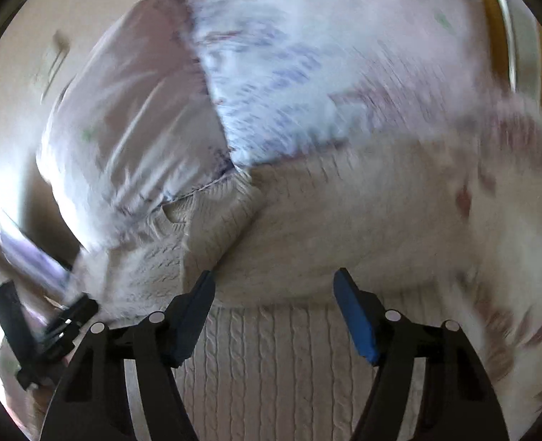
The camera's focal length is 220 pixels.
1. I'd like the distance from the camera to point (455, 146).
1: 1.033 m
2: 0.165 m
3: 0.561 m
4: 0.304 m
2
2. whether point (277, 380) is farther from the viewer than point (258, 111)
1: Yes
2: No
2
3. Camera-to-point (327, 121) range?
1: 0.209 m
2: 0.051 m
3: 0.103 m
1
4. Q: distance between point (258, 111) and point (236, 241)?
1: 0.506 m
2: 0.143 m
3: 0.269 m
2
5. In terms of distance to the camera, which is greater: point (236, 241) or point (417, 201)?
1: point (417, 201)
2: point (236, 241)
2
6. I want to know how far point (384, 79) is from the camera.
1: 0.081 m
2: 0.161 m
2
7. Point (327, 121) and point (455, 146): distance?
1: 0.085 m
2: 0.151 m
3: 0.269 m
2
